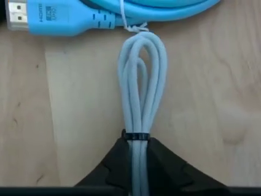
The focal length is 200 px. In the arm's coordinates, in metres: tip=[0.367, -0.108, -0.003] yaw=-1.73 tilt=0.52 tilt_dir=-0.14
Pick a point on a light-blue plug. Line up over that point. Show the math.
Light-blue plug: pixel (50, 15)
Going straight down, the gripper lands at: (134, 145)
Error right in the image ≈ -0.044 m
Error up in the image ≈ 0.066 m
Image right, in the arm's axes = (cos(yaw), sin(yaw)) = (cos(-1.73), sin(-1.73)) = (-0.159, -0.987)
Image up, in the arm's axes = (-sin(yaw), cos(yaw)) = (0.987, -0.159)
Move = error right * image right + error up * image up = -0.044 * (-0.159, -0.987) + 0.066 * (0.987, -0.159) = (0.072, 0.033) m
New position = tip + move = (0.367, -0.108) + (0.072, 0.033) = (0.439, -0.075) m
Distance to move = sqrt(0.072^2 + 0.033^2) = 0.079 m
Lined up before the move (within 0.02 m)? 0.079 >= 0.02, so no
